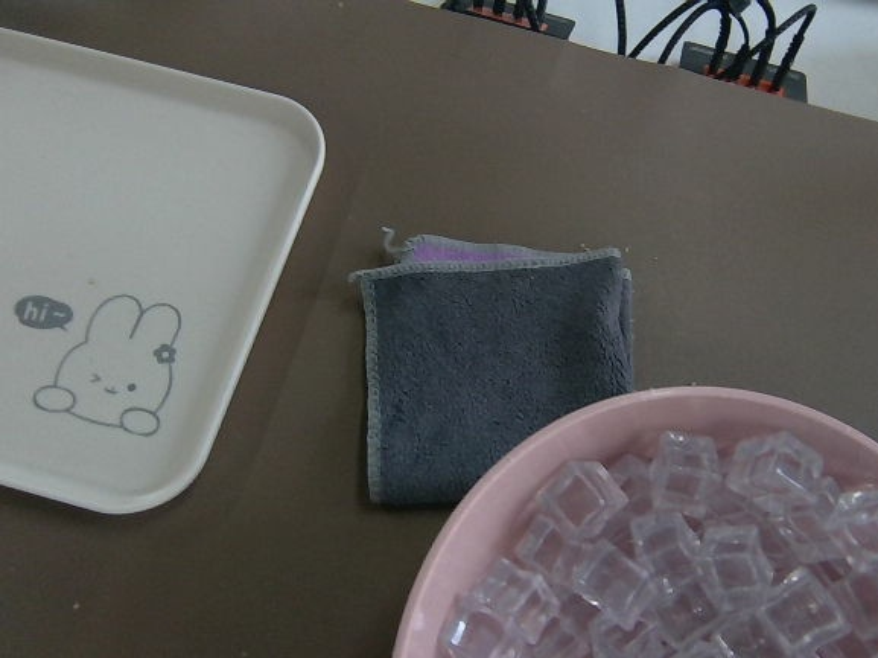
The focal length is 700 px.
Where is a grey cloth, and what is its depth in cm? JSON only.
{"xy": [492, 338], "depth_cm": 33.5}
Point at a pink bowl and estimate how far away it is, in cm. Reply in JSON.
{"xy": [613, 427], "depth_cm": 25.0}
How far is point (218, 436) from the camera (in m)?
0.323
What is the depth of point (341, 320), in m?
0.344
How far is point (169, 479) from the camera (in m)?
0.313
